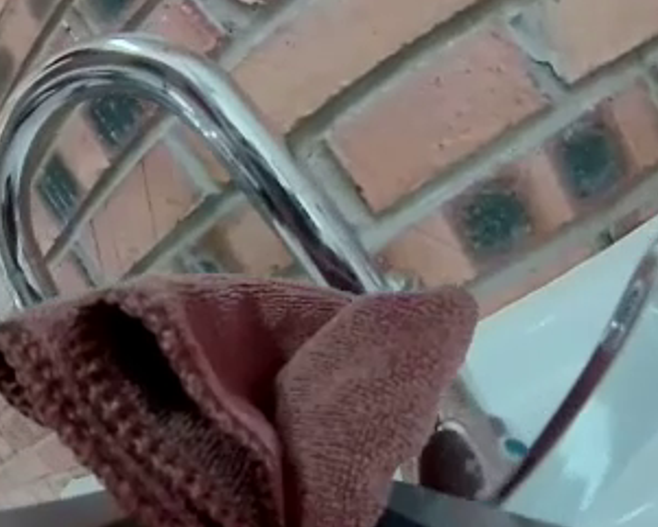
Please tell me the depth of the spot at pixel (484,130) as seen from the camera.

16.1 centimeters

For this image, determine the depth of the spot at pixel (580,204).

16.4 centimeters

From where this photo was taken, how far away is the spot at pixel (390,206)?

17.8 centimeters

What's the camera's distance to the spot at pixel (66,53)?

8.8 centimeters

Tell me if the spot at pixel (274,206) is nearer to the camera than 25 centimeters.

yes

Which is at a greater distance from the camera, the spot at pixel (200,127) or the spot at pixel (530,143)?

the spot at pixel (530,143)

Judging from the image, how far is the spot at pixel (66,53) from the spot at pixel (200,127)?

6.1 centimeters

